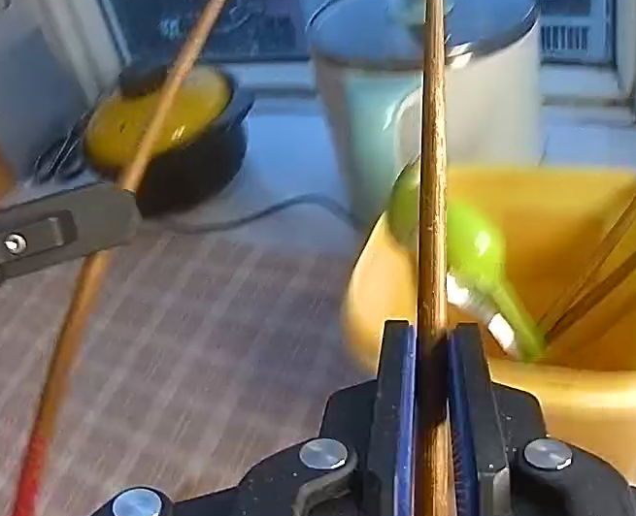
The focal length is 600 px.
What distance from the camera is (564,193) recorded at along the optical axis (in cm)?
25.6

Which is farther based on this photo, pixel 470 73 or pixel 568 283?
pixel 470 73

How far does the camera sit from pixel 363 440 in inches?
3.41

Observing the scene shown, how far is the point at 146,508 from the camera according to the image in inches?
2.87

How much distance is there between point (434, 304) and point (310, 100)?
0.550 m

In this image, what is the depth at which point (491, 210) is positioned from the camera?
0.903 ft

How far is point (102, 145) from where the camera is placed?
1.656ft

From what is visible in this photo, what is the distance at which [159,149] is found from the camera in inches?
19.19

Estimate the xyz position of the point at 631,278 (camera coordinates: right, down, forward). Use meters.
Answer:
(0.140, 0.012, 0.244)

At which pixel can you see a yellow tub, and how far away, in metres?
[620, 380], 0.175 metres

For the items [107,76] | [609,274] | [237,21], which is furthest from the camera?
[107,76]

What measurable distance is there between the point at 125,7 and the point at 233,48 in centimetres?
17.0

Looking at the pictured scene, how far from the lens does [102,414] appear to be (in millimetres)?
398

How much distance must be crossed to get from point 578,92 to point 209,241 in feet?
1.193

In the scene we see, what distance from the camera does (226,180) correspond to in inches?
21.43

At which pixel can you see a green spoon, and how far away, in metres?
(465, 254), 0.270 metres

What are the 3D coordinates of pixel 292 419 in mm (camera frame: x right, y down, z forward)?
(-18, 100, 362)

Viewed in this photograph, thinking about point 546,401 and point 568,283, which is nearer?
point 546,401

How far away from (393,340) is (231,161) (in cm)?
44.9
